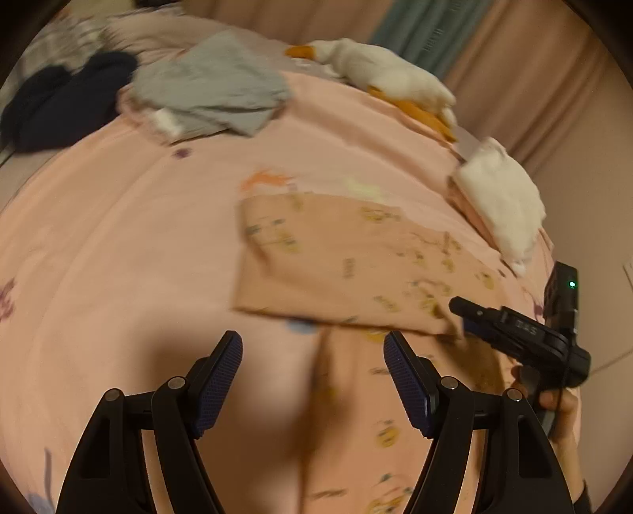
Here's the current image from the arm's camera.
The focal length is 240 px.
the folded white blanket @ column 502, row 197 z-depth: 40.7 centimetres
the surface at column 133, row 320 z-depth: 14.4 centimetres
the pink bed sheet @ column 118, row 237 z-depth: 17.0 centimetres
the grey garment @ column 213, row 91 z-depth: 28.5 centimetres
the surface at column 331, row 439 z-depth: 14.7 centimetres
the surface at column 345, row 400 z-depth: 16.9 centimetres
